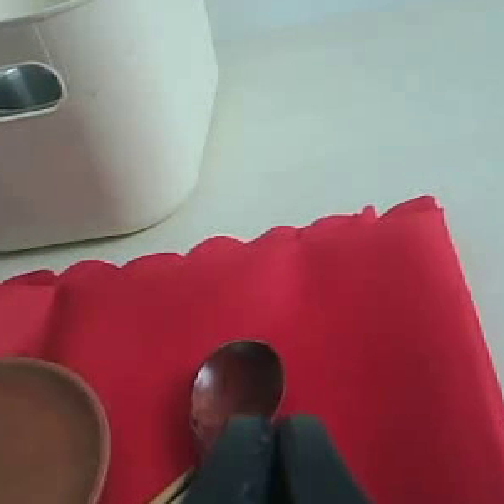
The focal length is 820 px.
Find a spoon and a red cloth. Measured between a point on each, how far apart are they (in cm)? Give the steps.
Spoon: pixel (240, 380), depth ≈ 35.7 cm
Red cloth: pixel (362, 300), depth ≈ 38.6 cm
Difference across the image ≈ 6.5 cm
Depth difference = 38.6 − 35.7 = 2.9 cm
Straight-line distance = √(difference across the image² + depth difference²) = √(6.5² + 2.9²) = 7.1 cm
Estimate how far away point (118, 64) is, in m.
0.425
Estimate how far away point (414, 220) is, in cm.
42.0
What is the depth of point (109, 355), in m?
0.398
